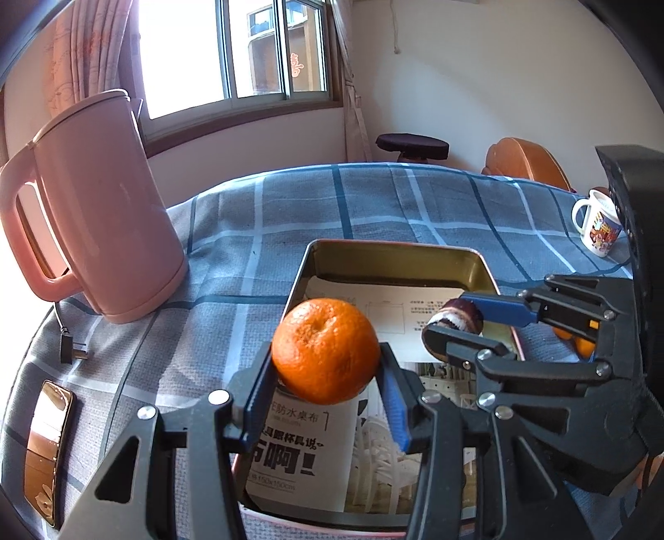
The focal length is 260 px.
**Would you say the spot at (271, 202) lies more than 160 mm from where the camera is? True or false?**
True.

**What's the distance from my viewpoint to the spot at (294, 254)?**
Approximately 268 mm.

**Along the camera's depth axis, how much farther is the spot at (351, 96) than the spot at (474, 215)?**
1487 mm, approximately.

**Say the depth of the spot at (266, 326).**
That's 200 mm.

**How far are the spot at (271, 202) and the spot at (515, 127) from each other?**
Looks like 2506 mm.

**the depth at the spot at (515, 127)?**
The depth is 1462 mm.

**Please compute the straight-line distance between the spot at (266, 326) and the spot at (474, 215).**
Straight line: 298 mm.

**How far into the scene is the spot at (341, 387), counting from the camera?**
Roughly 90 mm.

